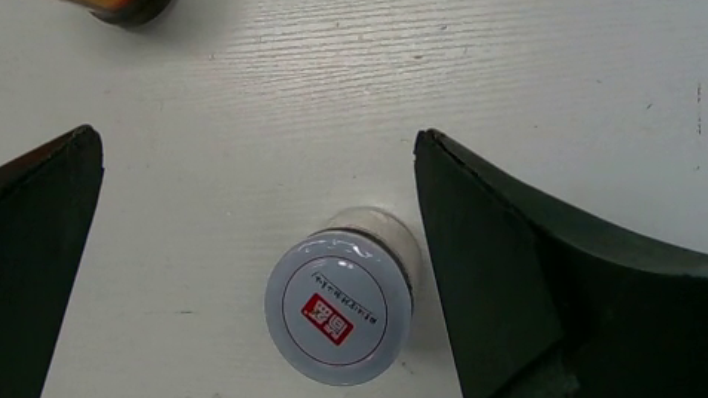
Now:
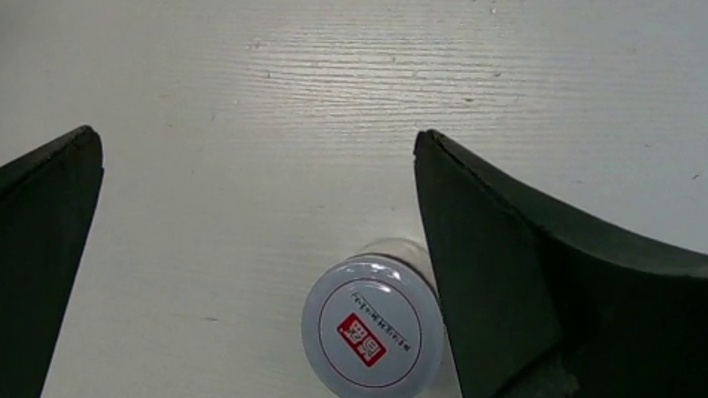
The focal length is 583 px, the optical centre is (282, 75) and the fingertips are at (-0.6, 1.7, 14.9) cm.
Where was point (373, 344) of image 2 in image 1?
[340, 322]
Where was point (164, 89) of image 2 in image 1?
[108, 85]
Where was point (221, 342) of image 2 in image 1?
[199, 334]
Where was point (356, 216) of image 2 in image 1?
[318, 189]
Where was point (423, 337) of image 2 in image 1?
[389, 308]
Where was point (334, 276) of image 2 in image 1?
[294, 257]
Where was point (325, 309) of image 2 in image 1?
[287, 292]
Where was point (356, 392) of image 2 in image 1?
[328, 372]
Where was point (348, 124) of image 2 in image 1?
[299, 96]
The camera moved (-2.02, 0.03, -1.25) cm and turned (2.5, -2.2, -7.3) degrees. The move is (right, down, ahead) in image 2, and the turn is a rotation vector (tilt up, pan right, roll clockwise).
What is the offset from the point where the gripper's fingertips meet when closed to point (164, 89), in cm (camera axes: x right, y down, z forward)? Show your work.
In image 1: (108, 85)
Lens distortion: small
Without the rotation = (108, 85) rotated by (-2.5, 2.2, 7.3) degrees = (130, 90)
Disparity in x = 130 − 164 = -34 px
Pixels from centre = 130 − 282 = -152 px
Depth = (focal length × move right − pixels from centre × move ahead) ÷ disparity = (583 × (-2.02) − (-152) × (-1.25)) ÷ (-34) = (-1177.66 − 190) ÷ (-34) = -1367.66 ÷ (-34) = 40.2 cm
Right of the camera = (x − centre x) × depth ÷ focal length = (164 − 282) × 40.2 ÷ 583 = -8.1 cm
Down from the camera = (y − centre y) × depth ÷ focal length = (89 − 75) × 40.2 ÷ 583 = 1.0 cm
Offset = (right, down, depth) − fingertips = (-8.1, 1.0, 40.2) − (-0.6, 1.7, 14.9) = (-7.5, -0.7, 25.3) cm
Between the fingers? no
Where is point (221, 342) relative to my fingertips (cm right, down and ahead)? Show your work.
In image 1: (199, 334)
Lens distortion: small
Without the rotation = (199, 334) rotated by (-2.5, 2.2, 7.3) degrees = (186, 352)
Disparity in x = 186 − 221 = -35 px
Pixels from centre = 186 − 282 = -96 px
Depth = (focal length × move right − pixels from centre × move ahead) ÷ disparity = (583 × (-2.02) − (-96) × (-1.25)) ÷ (-35) = (-1177.66 − 120) ÷ (-35) = -1297.66 ÷ (-35) = 37.1 cm
Right of the camera = (x − centre x) × depth ÷ focal length = (221 − 282) × 37.1 ÷ 583 = -3.9 cm
Down from the camera = (y − centre y) × depth ÷ focal length = (342 − 75) × 37.1 ÷ 583 = 17.0 cm
Offset = (right, down, depth) − fingertips = (-3.9, 17.0, 37.1) − (-0.6, 1.7, 14.9) = (-3.3, 15.3, 22.2) cm
Between the fingers? no
